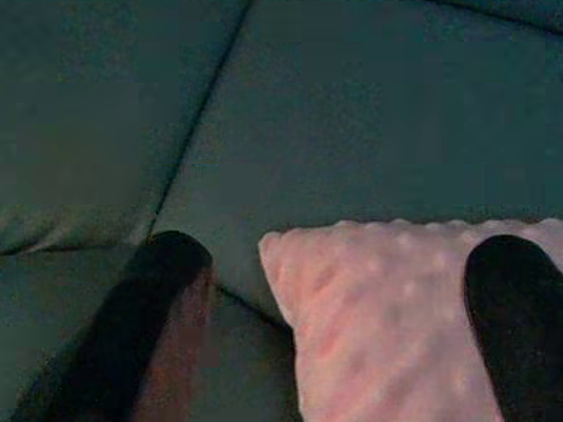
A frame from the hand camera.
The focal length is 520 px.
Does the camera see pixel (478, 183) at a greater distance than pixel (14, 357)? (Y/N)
Y

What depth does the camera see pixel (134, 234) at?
roughly 30 centimeters

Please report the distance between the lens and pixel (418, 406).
roughly 18 centimeters

